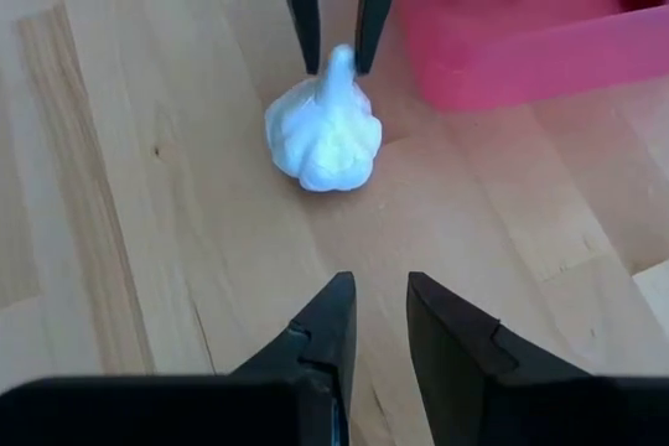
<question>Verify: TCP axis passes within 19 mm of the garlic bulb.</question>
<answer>No.</answer>
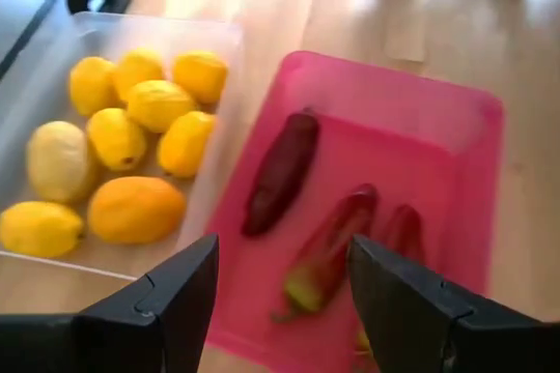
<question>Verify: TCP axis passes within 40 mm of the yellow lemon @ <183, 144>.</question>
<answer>No.</answer>
